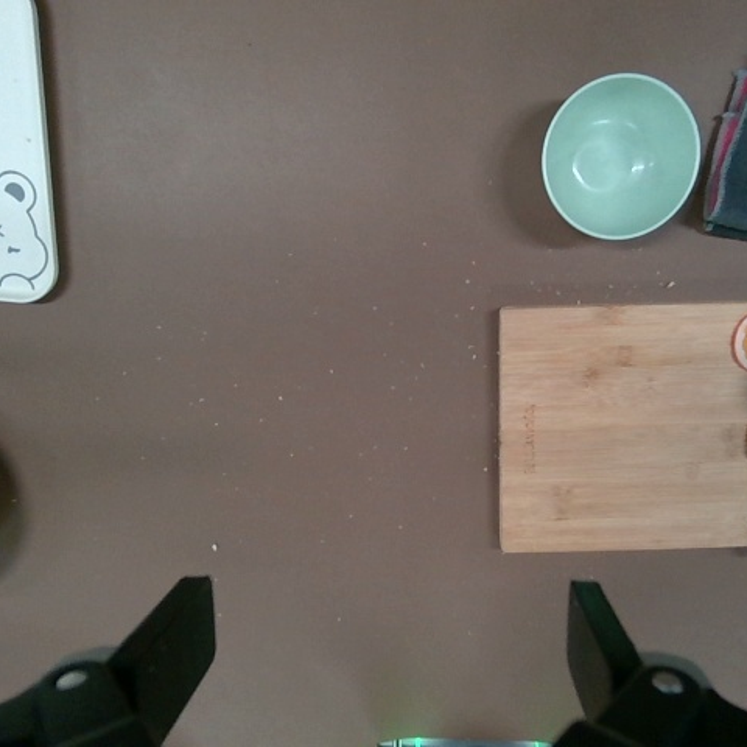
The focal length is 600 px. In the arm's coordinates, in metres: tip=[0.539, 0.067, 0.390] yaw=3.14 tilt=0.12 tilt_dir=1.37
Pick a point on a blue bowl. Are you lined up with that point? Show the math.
Blue bowl: pixel (621, 147)
Where the gripper would land: (429, 343)
Offset right in the picture ≈ 0.161 m
Offset up in the picture ≈ 0.163 m
Picture right, in the arm's axes = (cos(yaw), sin(yaw)) = (cos(3.14), sin(3.14)) = (-1.000, 0.002)
Picture up, in the arm's axes = (-sin(yaw), cos(yaw)) = (-0.002, -1.000)
Move = offset right × picture right + offset up × picture up = 0.161 × (-1.000, 0.002) + 0.163 × (-0.002, -1.000) = (-0.161, -0.163) m
New position = tip + move = (0.539, 0.067) + (-0.161, -0.163) = (0.378, -0.096) m
Length of the move = √((-0.161)² + (-0.163)²) = 0.229 m
Lined up (within 0.02 m)? 0.229 ≥ 0.02, so no
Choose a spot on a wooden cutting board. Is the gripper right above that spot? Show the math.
Wooden cutting board: pixel (627, 403)
Where the gripper would land: (429, 343)
Offset right in the picture ≈ 0.179 m
Offset up in the picture ≈ -0.056 m
Picture right, in the arm's axes = (cos(yaw), sin(yaw)) = (cos(3.14), sin(3.14)) = (-1.000, 0.002)
Picture up, in the arm's axes = (-sin(yaw), cos(yaw)) = (-0.002, -1.000)
Move = offset right × picture right + offset up × picture up = 0.179 × (-1.000, 0.002) + (-0.056) × (-0.002, -1.000) = (-0.179, 0.056) m
New position = tip + move = (0.539, 0.067) + (-0.179, 0.056) = (0.360, 0.123) m
Length of the move = √((-0.179)² + 0.056²) = 0.188 m
Lined up (within 0.02 m)? 0.188 ≥ 0.02, so no
